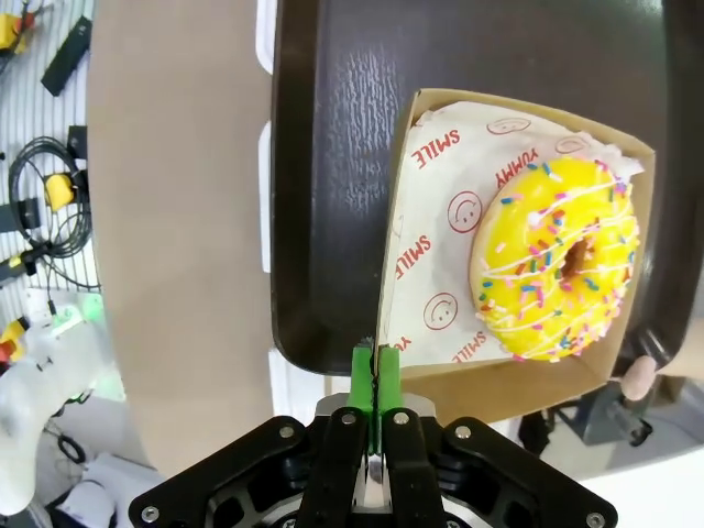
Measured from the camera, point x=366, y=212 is 0.41 m away.
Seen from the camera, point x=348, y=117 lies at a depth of 0.39 m.
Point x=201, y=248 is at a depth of 0.46 m.
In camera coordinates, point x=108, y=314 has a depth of 0.49 m.
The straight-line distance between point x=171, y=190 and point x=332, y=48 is 0.25 m.
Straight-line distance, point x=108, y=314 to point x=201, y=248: 0.19 m.
